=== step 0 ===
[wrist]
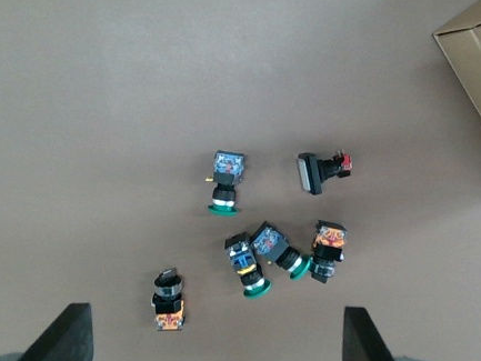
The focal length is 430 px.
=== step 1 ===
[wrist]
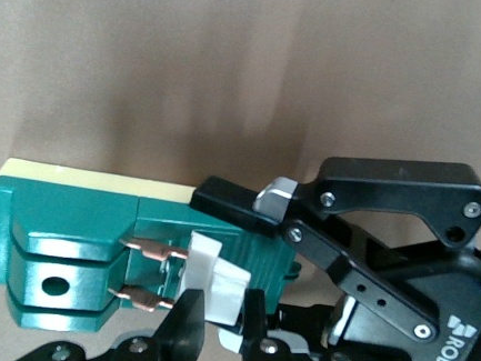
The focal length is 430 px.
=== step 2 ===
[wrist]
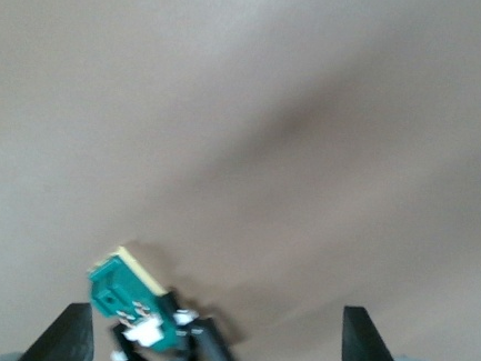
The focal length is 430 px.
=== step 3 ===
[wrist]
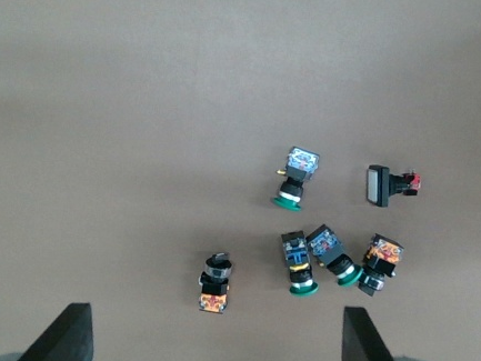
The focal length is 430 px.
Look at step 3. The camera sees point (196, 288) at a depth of 60.0 centimetres.
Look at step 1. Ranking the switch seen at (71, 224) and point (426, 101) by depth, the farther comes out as point (426, 101).
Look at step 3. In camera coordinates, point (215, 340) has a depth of 61.3 centimetres.
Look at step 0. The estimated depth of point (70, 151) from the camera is 54.9 centimetres.
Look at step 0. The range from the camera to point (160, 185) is 56.0 centimetres.
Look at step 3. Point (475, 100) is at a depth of 54.1 centimetres.
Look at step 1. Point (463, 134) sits 19.8 centimetres from the camera.
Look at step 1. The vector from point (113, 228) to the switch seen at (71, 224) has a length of 1.4 centimetres.
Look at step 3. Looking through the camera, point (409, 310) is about 59.3 centimetres away.
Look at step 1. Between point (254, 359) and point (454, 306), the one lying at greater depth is point (454, 306).
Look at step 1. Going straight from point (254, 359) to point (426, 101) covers 13.5 centimetres.
